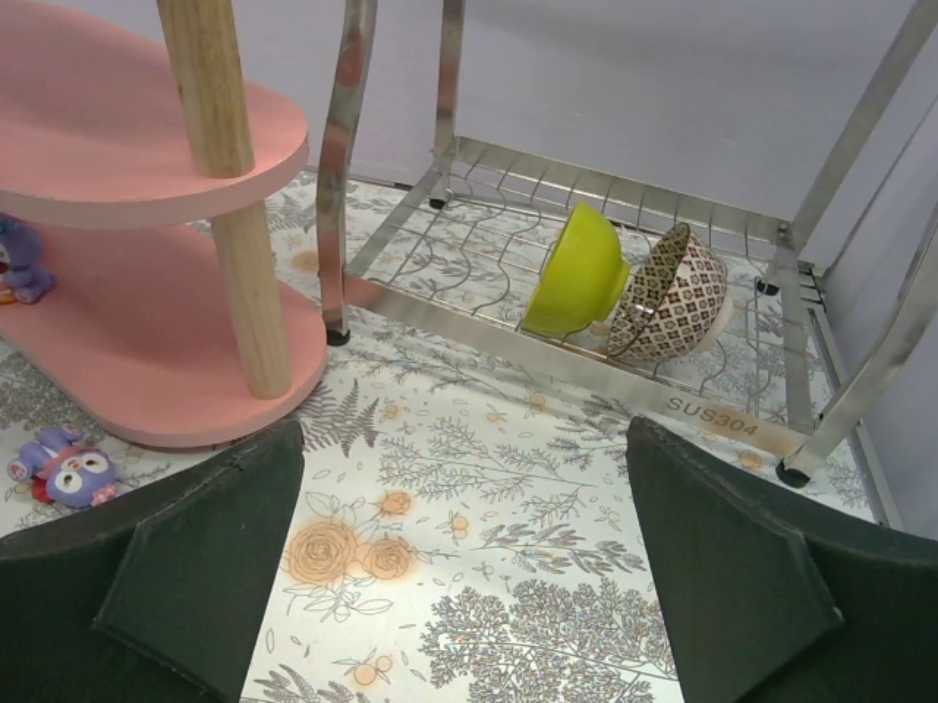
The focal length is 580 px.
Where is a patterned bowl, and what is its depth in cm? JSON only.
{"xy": [671, 300], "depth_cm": 39.8}
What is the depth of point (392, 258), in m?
0.59
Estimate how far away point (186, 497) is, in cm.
9.1
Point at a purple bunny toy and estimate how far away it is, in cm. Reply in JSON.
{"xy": [24, 274], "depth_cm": 43.4}
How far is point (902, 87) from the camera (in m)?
0.57
